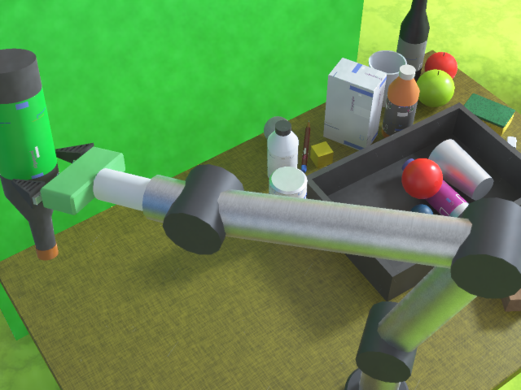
Of the bottle at (x=282, y=147) and pixel (x=315, y=93), which lies nearer to the camera?
Answer: The bottle at (x=282, y=147)
How far does the cup at (x=461, y=170) lie from the point of view of this shot?
Answer: About 1.38 m
What's the distance to pixel (x=231, y=188) from the camera position?
Answer: About 0.90 m
Guess how far pixel (x=286, y=268) is from the lens.
Answer: About 1.32 m
Would you say pixel (x=406, y=200) sits under 3.5 m away from the camera? True or false?
Answer: True
Estimate how far from the lens pixel (x=409, y=201) is.
Answer: About 1.42 m
